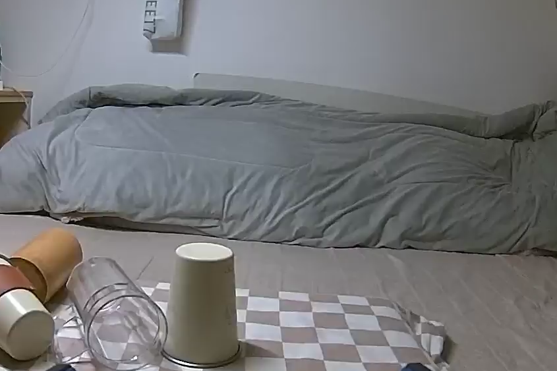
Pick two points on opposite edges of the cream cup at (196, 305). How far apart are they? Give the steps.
Physical size ≈ 6.6 cm
Endpoints: (167, 305), (236, 305)
Apparent size = 236 - 167 = 69 px
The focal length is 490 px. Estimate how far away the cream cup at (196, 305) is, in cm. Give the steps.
Distance = focal length × physical size / apparent size = 490 × 6.6 / 69 = 46.9 cm
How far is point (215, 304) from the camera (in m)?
0.45
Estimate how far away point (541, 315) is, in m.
0.80
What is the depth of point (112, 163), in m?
1.19
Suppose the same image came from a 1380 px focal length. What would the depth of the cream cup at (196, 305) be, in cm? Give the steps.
Distance = focal length × physical size / apparent size = 1380 × 6.6 / 69 = 132.0 cm
